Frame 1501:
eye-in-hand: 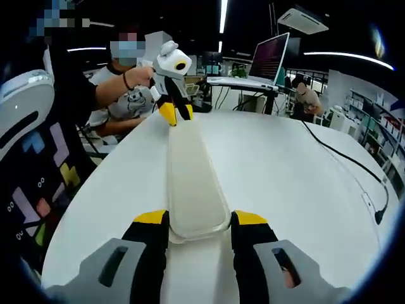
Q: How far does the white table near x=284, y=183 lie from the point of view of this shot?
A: roughly 17.6 centimetres
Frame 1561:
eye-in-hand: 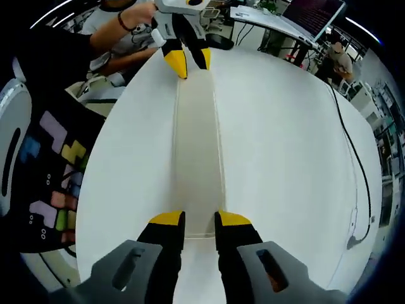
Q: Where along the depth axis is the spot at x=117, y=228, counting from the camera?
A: roughly 13.4 centimetres
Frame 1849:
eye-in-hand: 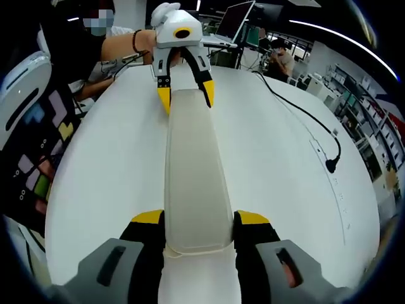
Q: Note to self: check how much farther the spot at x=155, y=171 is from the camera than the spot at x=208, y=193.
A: roughly 6.5 centimetres
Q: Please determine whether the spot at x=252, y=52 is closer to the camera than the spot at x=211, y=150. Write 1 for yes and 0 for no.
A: 0
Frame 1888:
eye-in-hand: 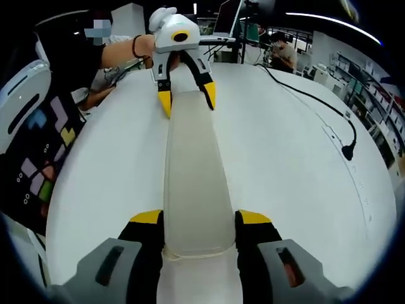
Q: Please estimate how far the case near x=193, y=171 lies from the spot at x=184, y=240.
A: roughly 6.1 centimetres
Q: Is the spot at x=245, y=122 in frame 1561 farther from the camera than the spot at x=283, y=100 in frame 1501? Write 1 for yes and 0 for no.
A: 0
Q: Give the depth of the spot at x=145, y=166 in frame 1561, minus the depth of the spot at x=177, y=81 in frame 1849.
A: -18.3 centimetres
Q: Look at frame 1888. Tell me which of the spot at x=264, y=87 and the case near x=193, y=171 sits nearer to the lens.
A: the case near x=193, y=171
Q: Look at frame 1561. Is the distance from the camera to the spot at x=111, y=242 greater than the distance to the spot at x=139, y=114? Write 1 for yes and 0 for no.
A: 0
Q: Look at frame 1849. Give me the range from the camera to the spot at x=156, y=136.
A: roughly 20.9 centimetres
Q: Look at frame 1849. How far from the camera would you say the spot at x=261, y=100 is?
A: roughly 34.1 centimetres
